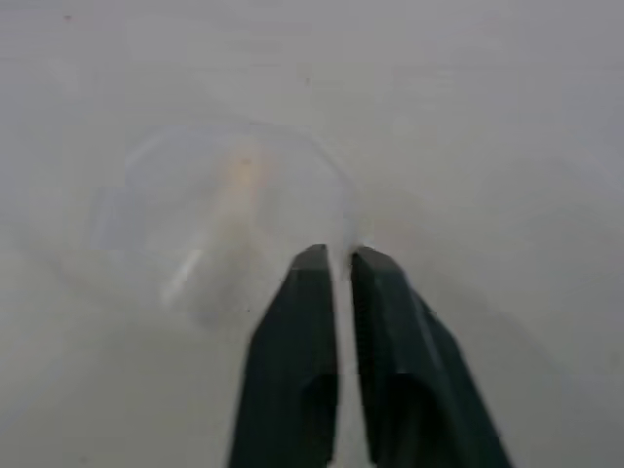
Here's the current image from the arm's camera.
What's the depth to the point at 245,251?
about 131 millimetres

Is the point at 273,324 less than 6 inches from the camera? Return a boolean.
true

